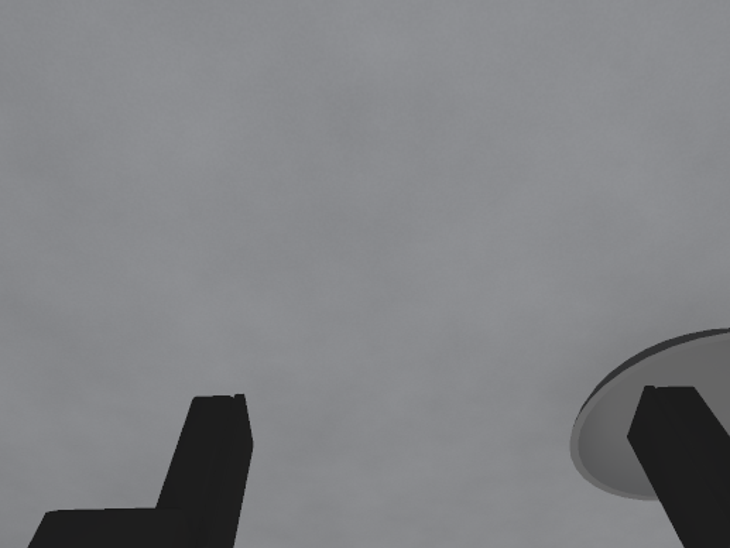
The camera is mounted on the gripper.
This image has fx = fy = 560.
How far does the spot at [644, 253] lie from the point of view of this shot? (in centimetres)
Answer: 17.4 cm.
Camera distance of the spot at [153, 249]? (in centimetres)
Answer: 17.3 cm.
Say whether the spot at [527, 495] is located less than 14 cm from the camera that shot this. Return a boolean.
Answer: False
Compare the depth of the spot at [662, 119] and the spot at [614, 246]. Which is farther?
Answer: The spot at [614, 246].
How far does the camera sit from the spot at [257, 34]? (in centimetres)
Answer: 13.7 cm.
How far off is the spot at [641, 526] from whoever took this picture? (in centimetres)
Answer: 26.7 cm.
